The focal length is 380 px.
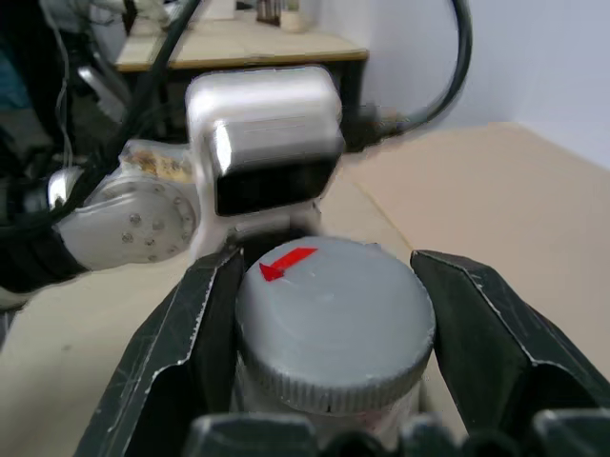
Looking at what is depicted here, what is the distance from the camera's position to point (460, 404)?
0.252ft

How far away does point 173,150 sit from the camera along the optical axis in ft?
0.65

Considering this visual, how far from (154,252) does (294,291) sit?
0.13 metres

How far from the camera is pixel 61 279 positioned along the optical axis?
0.21 metres

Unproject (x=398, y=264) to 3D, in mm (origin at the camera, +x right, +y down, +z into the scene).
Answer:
(26, 9, 100)

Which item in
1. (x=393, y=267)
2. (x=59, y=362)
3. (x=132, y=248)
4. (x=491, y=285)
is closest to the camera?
(x=491, y=285)

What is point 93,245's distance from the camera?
0.19 m

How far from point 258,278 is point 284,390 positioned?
0.093 feet

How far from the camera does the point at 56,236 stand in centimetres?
19.4

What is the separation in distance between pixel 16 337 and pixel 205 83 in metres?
0.34

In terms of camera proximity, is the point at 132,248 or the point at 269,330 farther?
the point at 132,248

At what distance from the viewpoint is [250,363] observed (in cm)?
8.0

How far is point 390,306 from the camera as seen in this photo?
0.09 metres

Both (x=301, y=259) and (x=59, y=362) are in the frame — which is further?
(x=59, y=362)

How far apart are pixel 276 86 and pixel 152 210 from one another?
3.98 inches

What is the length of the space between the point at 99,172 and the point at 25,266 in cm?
8.2

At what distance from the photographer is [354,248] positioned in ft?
0.35

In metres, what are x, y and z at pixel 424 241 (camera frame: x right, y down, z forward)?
(0.149, 0.015, 0.450)

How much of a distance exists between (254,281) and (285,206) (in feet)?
0.19

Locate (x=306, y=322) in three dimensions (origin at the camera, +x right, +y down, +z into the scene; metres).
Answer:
(0.001, 0.020, 0.082)

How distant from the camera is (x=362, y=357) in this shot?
0.08m

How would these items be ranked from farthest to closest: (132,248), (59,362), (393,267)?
(59,362) → (132,248) → (393,267)
